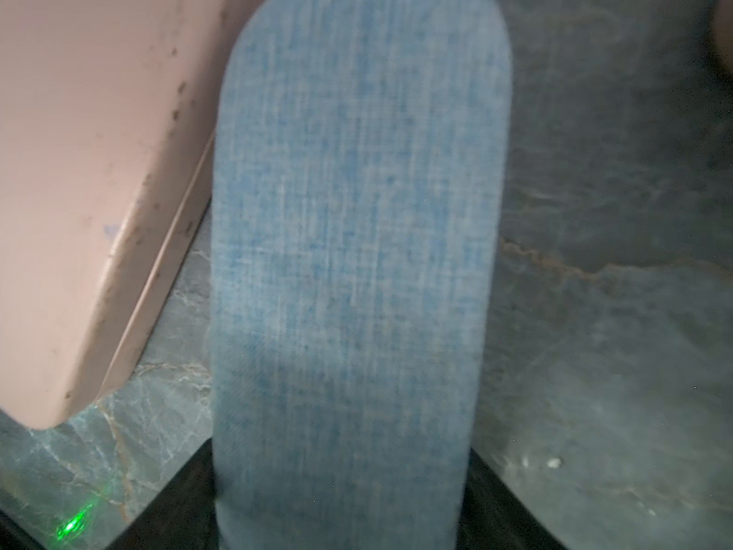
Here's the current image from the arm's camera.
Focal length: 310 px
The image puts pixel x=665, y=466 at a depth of 92 millimetres.
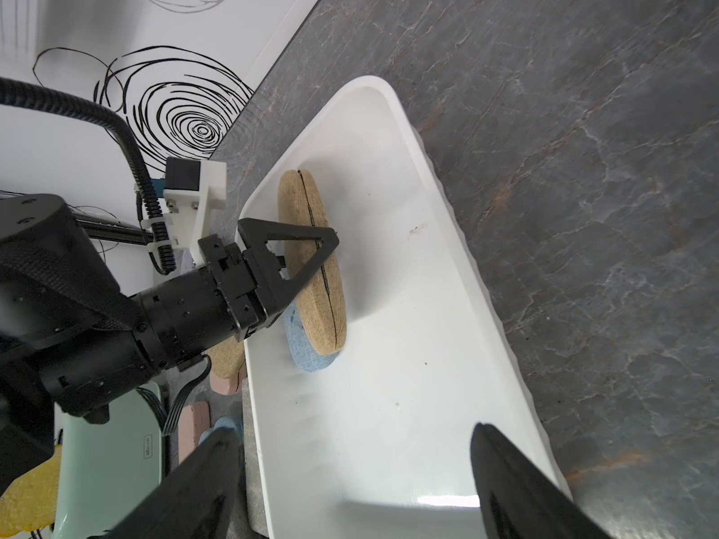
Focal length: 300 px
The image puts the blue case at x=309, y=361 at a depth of 309 millimetres.
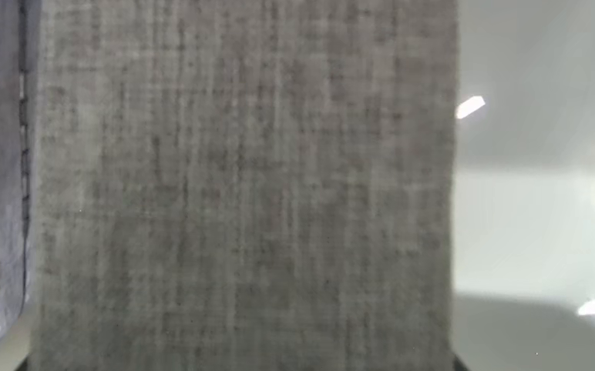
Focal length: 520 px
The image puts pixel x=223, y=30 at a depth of 59 millimetres.
